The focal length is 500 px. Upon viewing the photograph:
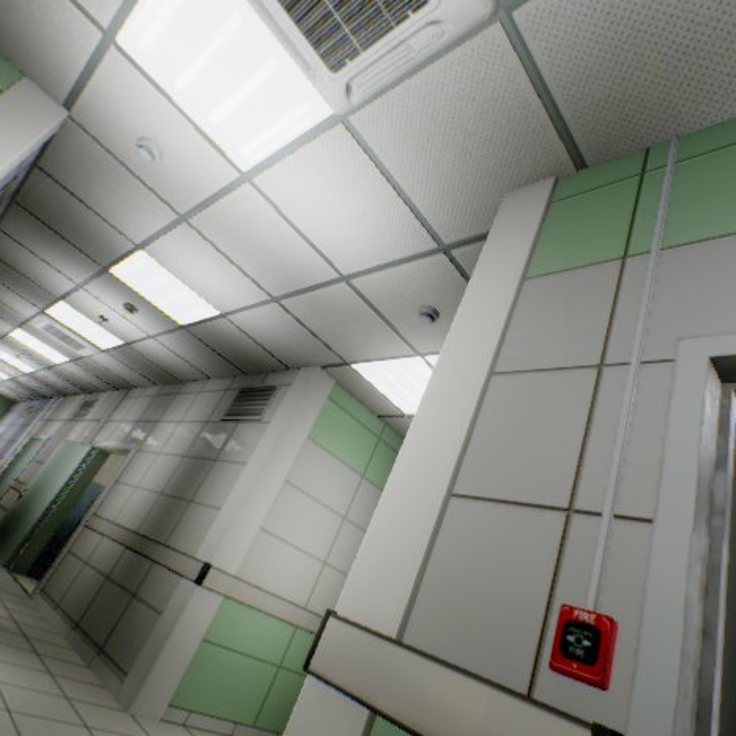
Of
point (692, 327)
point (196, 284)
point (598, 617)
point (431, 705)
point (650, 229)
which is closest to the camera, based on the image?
point (598, 617)

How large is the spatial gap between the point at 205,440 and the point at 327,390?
178cm

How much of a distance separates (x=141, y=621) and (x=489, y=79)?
5.12 meters

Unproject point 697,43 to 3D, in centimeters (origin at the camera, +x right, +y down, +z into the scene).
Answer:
(120, -118, 172)

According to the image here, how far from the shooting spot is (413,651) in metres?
1.40

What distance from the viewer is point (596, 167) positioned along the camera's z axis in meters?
2.27

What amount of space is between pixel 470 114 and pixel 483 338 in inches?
44.2

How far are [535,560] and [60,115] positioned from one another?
13.4 feet

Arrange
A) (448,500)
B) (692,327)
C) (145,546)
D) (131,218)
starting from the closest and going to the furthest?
(692,327) → (448,500) → (131,218) → (145,546)

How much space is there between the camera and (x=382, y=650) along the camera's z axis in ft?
4.82

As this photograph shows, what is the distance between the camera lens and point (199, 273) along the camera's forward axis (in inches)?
190

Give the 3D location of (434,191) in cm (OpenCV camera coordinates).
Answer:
(38, -101, 282)

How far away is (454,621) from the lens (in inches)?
56.2

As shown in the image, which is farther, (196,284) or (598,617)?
(196,284)

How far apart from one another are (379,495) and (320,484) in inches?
34.4

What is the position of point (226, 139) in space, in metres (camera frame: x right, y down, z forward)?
(-0.87, -1.43, 3.18)

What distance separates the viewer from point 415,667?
137cm

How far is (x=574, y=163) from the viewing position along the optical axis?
2322mm

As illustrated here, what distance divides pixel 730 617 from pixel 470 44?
2236 mm

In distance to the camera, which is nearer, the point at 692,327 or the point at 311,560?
the point at 692,327

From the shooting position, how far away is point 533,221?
229cm

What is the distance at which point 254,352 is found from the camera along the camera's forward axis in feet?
19.4

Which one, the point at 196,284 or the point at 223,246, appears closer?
the point at 223,246
